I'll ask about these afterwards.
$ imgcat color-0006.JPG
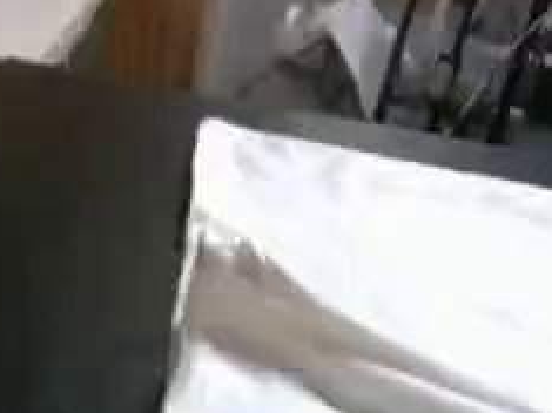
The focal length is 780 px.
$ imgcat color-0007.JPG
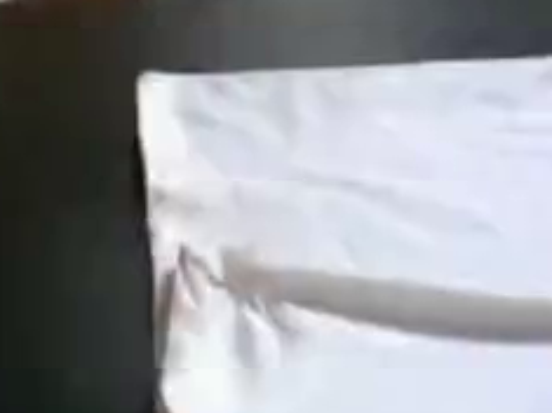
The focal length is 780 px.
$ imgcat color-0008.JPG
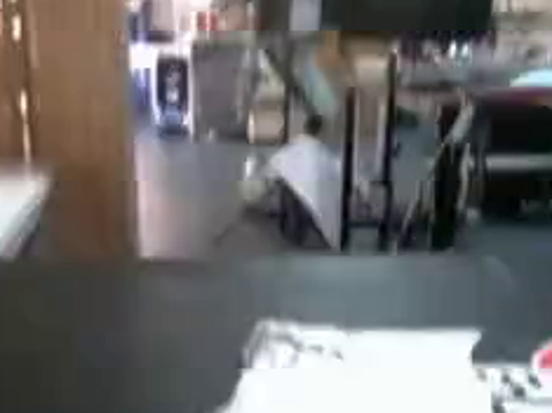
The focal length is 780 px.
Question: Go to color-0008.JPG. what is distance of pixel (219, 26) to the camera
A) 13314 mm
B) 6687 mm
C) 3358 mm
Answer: B

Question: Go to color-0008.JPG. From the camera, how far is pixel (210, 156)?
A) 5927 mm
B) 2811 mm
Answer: A

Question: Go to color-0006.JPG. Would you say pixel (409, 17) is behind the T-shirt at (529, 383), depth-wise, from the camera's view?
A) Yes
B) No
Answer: A

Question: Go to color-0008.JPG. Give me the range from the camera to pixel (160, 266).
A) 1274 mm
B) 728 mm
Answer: B

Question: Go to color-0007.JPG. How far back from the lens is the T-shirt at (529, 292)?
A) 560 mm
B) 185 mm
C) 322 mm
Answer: C

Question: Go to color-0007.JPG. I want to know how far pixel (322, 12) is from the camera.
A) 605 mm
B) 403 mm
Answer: A

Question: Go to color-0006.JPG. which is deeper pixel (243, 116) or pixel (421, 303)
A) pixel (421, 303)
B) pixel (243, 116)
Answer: B

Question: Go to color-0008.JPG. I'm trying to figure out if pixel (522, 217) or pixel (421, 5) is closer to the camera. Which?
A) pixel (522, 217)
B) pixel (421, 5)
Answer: B

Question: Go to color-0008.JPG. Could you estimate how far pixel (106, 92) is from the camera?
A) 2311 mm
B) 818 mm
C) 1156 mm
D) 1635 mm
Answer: C

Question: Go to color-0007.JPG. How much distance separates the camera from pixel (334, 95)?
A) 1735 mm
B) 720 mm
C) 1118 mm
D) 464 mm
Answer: D

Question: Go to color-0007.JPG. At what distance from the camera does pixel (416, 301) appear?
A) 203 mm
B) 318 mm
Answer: B

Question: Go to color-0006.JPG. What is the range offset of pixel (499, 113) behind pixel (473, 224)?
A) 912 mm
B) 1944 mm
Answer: B

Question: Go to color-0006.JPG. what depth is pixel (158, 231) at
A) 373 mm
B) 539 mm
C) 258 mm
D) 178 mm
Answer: A

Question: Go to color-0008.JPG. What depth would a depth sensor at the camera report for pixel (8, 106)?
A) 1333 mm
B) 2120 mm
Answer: A

